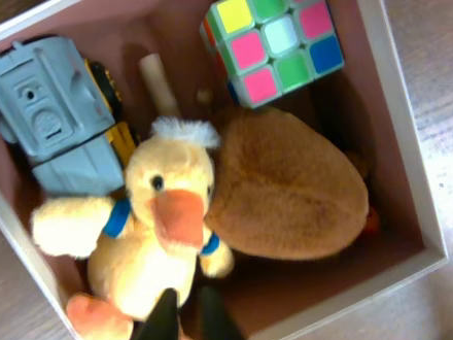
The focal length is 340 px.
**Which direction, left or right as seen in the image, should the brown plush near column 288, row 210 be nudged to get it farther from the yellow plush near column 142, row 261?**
Right

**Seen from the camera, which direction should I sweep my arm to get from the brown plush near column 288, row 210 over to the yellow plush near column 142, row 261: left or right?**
Left

